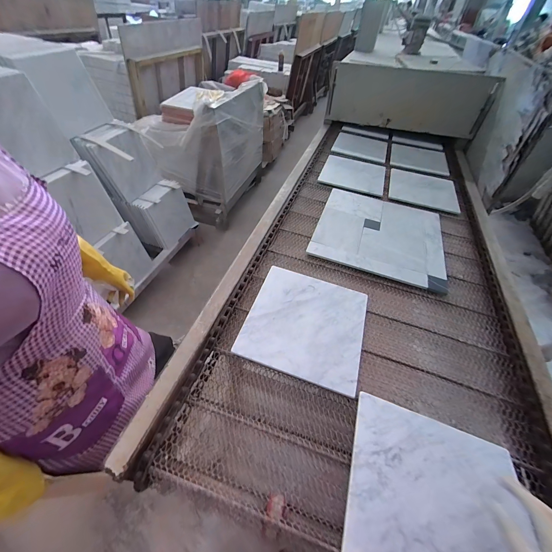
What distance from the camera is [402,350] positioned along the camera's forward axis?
2.168 ft

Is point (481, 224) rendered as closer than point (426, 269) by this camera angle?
No

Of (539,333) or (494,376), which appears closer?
(494,376)

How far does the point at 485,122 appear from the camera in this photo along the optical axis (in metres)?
1.332

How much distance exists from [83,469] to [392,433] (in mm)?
672

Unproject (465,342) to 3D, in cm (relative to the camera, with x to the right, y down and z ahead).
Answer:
(51.6, 18.0, 69.0)

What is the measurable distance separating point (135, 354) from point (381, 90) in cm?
179.9

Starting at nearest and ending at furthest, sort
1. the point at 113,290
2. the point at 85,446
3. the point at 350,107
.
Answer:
1. the point at 85,446
2. the point at 113,290
3. the point at 350,107

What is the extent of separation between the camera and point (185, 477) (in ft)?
1.544

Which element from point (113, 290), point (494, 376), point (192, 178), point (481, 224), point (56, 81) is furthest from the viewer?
point (192, 178)

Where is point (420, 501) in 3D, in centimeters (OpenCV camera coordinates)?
(24.7, 38.6, 43.3)

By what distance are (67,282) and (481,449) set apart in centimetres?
84.1

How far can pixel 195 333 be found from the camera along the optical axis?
25.08 inches

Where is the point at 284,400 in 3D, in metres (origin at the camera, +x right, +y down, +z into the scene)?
(0.020, 0.278, 0.564)

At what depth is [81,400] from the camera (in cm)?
49.3

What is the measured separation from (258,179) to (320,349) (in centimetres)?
207.5

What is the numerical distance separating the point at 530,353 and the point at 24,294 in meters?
1.075

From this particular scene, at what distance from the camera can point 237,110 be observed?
1614mm

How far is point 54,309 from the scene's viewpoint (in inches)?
15.86

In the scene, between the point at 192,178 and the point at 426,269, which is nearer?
the point at 426,269

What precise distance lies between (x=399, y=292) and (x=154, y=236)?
4.526 feet

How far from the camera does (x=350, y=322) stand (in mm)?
682

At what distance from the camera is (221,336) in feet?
2.117
